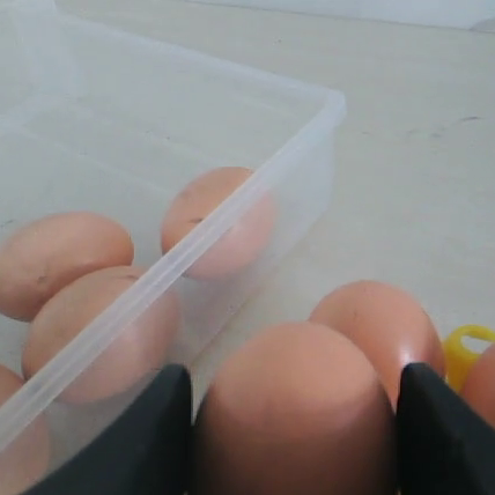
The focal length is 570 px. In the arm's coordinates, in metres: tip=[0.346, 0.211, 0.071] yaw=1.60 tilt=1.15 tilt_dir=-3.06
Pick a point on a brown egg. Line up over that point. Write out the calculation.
Brown egg: pixel (290, 463)
Where the gripper would land: (295, 404)
Offset right in the picture ≈ 0.001 m
Offset up in the picture ≈ -0.022 m
Picture right, in the arm's axes = (cos(yaw), sin(yaw)) = (cos(1.60), sin(1.60)) = (-0.029, 1.000)
Picture up, in the arm's axes = (-sin(yaw), cos(yaw)) = (-1.000, -0.029)
Move = offset right × picture right + offset up × picture up = 0.001 × (-0.029, 1.000) + (-0.022) × (-1.000, -0.029) = (0.022, 0.002) m
Goal = tip + move = (0.346, 0.211) + (0.022, 0.002) = (0.368, 0.213) m
Distance to move = √(0.022² + 0.002²) = 0.022 m
Already lined up (within 0.02 m)? 0.022 ≥ 0.02, so no
